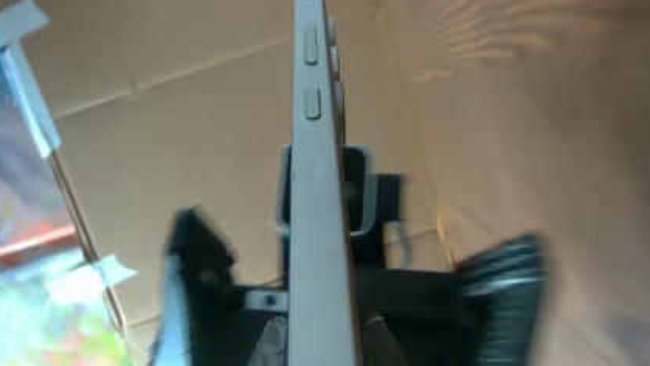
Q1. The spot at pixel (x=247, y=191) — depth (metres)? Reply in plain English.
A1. The distance between the lens and the spot at pixel (x=247, y=191) is 0.844 metres.

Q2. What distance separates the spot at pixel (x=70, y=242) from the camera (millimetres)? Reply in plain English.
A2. Looking through the camera, the spot at pixel (x=70, y=242) is about 852 millimetres away.

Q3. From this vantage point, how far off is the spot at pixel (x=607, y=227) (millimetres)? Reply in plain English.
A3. The spot at pixel (x=607, y=227) appears at a camera distance of 338 millimetres.

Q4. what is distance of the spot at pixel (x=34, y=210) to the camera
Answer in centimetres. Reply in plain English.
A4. The camera sees the spot at pixel (x=34, y=210) at a depth of 84.0 centimetres.

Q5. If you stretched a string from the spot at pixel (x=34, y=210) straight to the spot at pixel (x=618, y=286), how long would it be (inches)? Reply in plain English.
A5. The estimated distance from the spot at pixel (x=618, y=286) to the spot at pixel (x=34, y=210) is 33.5 inches.

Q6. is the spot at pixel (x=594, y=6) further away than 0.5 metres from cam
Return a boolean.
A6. false

